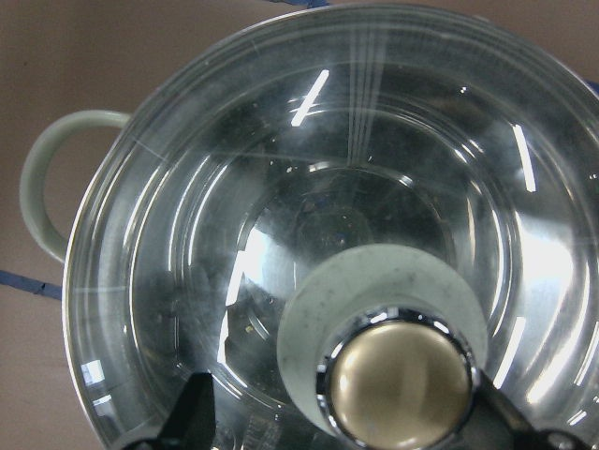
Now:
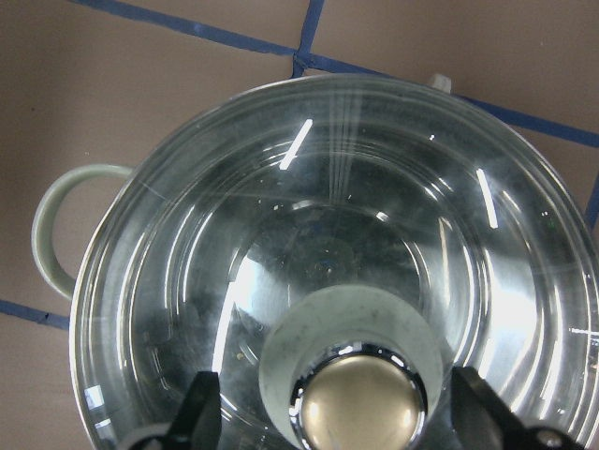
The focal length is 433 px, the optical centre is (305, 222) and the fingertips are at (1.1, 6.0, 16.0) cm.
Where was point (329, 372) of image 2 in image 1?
[361, 342]
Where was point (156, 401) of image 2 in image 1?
[159, 374]
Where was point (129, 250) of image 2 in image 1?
[129, 208]
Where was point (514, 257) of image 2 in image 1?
[551, 222]
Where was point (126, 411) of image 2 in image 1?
[128, 385]
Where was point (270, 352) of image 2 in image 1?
[289, 320]
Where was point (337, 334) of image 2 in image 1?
[368, 299]
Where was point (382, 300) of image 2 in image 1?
[420, 262]
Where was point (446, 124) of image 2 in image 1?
[492, 65]
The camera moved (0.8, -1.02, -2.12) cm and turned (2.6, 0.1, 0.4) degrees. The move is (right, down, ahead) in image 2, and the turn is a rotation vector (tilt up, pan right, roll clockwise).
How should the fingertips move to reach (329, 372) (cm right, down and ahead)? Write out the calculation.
Same point in image 1: (361, 342)
Lens distortion: small
Corrected for the turn = (361, 342) rotated by (-2.6, -0.1, -0.4) degrees = (362, 363)
Shift in x = 362 - 329 = 33 px
Pixels from centre = 362 - 305 = 57 px
Depth = (focal length * move right - pixels from centre * move ahead) / shift = (433 * 0.8 - 57 * (-2.12)) / 33 = (346.4 - (-120.84)) / 33 = 467.24 / 33 = 14.2 cm
Right of the camera = (x - centre x) * depth / focal length = (329 - 305) * 14.2 / 433 = 0.8 cm
Down from the camera = (y - centre y) * depth / focal length = (372 - 222) * 14.2 / 433 = 4.9 cm
Offset = (right, down, depth) - fingertips = (0.8, 4.9, 14.2) - (1.1, 6.0, 16.0) = (-0.3, -1.1, -1.8) cm
Would the fingertips close on that exact spot? maybe
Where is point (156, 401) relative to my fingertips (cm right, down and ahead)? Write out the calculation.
Same point in image 1: (159, 374)
Lens distortion: small
Corrected for the turn = (159, 374) rotated by (-2.6, -0.1, -0.4) degrees = (157, 398)
Shift in y = 398 - 401 = -3 px, too small to triangulate
Estimated depth ~ 21.4 cm
Right of the camera = (x - centre x) * depth / focal length = (156 - 305) * 21.4 / 433 = -7.4 cm
Down from the camera = (y - centre y) * depth / focal length = (401 - 222) * 21.4 / 433 = 8.8 cm
Offset = (right, down, depth) - fingertips = (-7.4, 8.8, 21.4) - (1.1, 6.0, 16.0) = (-8.5, 2.8, 5.4) cm
Would the fingertips close on that exact spot? no
